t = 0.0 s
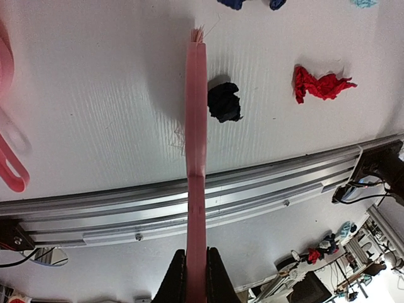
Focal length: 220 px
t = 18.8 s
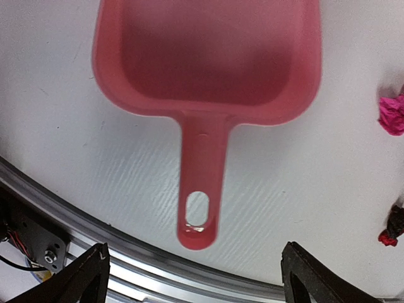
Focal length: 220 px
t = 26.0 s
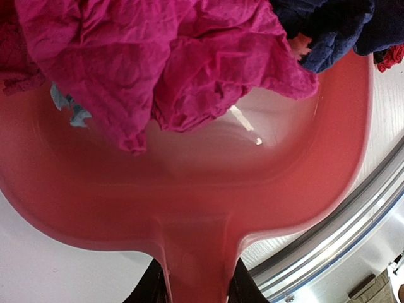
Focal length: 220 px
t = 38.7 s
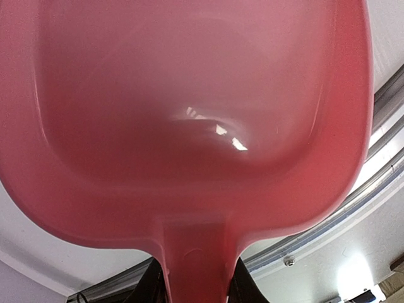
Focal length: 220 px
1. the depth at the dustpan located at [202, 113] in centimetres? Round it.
It's 8 centimetres away.
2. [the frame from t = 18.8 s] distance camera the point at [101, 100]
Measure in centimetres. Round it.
About 14 centimetres from the camera.
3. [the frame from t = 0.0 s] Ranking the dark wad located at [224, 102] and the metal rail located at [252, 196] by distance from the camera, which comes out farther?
The metal rail sits farther back.
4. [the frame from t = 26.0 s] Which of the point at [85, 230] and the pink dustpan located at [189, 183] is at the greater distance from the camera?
It's the pink dustpan located at [189, 183].
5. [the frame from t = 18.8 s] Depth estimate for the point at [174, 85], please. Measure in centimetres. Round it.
Depth: 14 centimetres.
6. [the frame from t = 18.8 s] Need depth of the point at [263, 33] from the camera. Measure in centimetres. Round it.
Looks like 13 centimetres.
